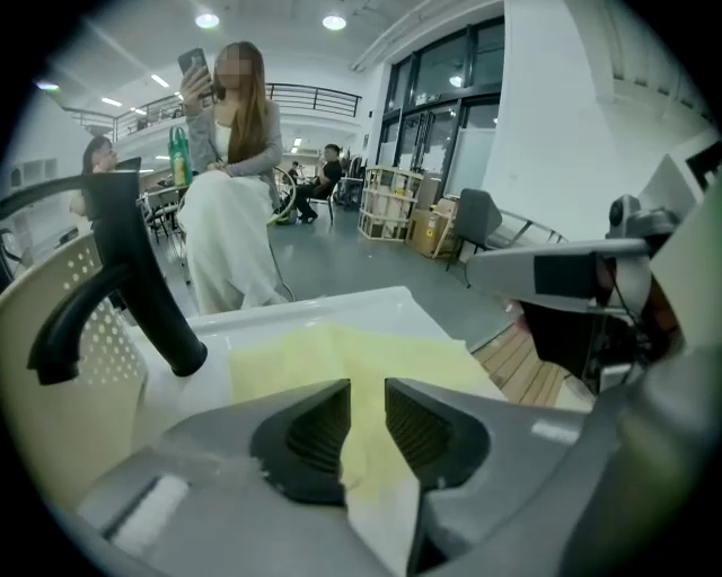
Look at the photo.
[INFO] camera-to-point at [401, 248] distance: 1.99 m
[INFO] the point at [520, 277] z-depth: 0.07 m
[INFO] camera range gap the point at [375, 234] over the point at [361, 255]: 0.41 m
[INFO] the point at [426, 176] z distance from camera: 2.62 m
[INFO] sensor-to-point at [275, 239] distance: 1.75 m
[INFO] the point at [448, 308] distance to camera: 1.20 m
